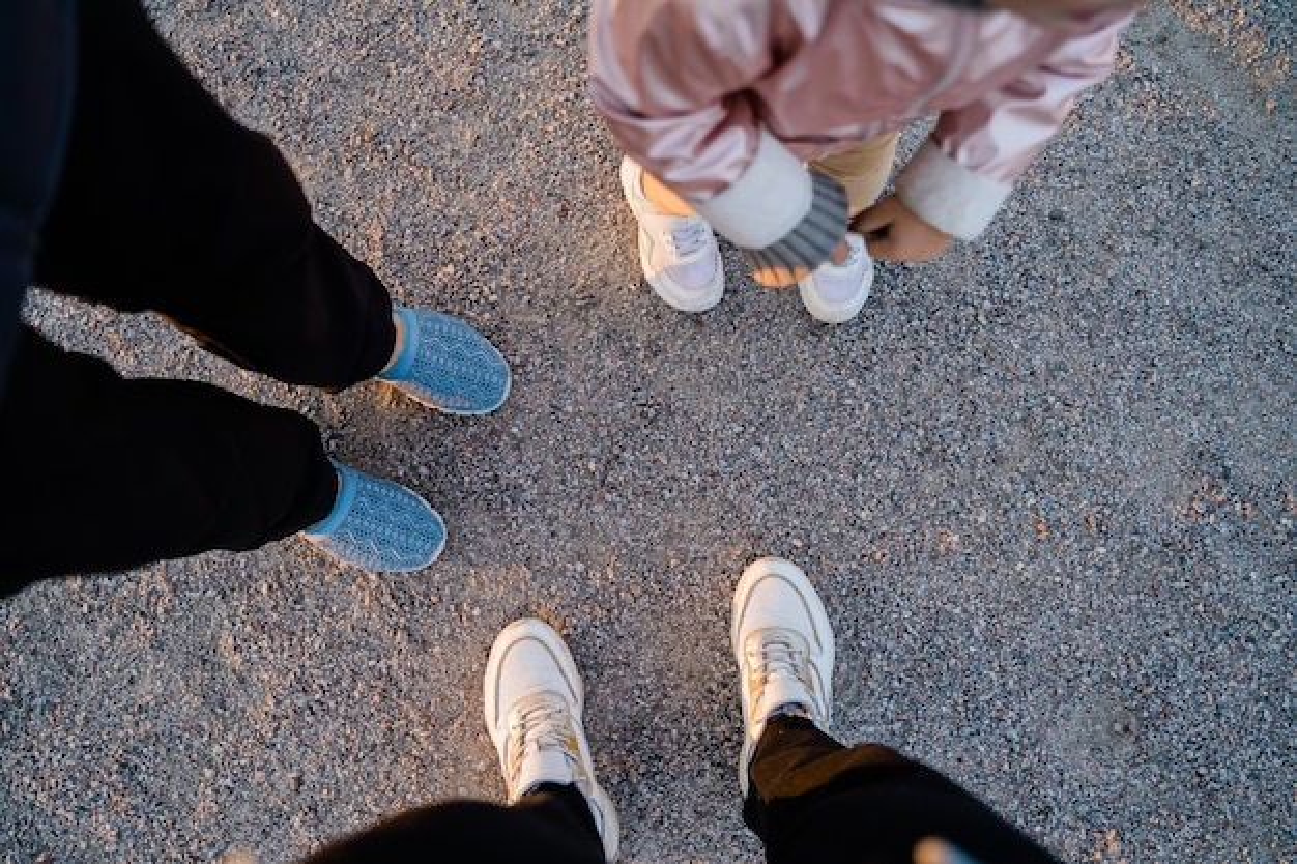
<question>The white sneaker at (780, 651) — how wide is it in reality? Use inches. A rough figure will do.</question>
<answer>4 in</answer>
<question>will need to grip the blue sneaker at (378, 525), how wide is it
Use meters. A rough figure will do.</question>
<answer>0.10 m</answer>
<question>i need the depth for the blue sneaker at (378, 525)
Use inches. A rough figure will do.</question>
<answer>49 in</answer>
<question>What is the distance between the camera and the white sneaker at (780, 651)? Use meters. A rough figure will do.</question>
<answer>1.27 m</answer>
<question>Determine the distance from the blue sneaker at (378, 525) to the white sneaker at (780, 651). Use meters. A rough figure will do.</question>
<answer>0.47 m</answer>
